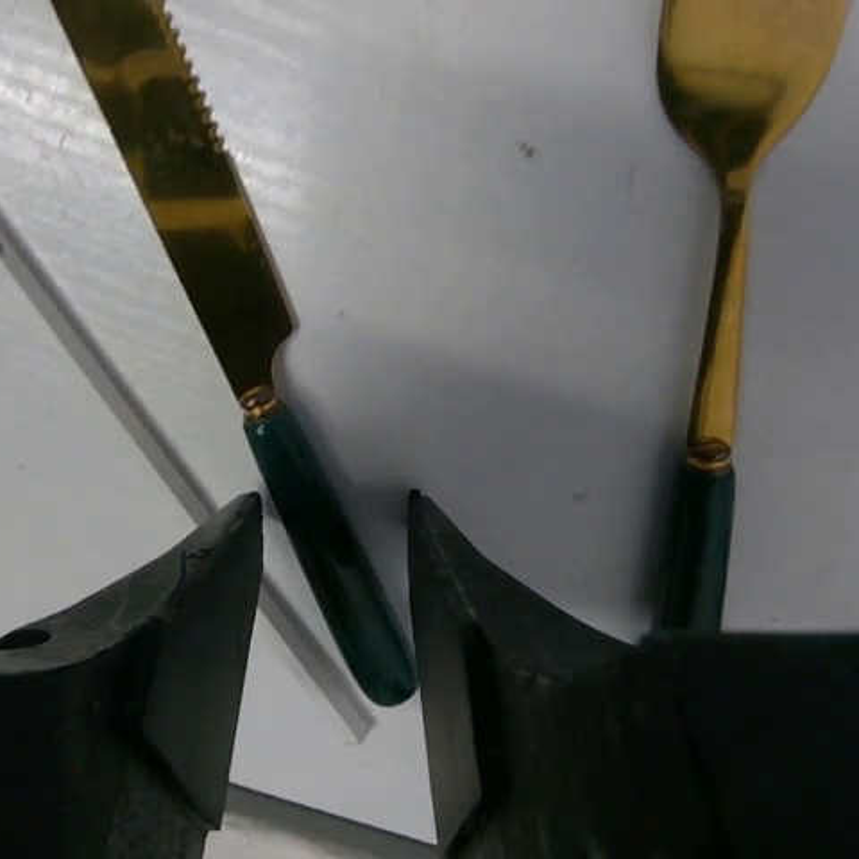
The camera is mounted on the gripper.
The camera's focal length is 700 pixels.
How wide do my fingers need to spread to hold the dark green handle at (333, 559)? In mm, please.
14 mm
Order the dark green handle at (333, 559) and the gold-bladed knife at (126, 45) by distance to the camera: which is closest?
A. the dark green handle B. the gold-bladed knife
B
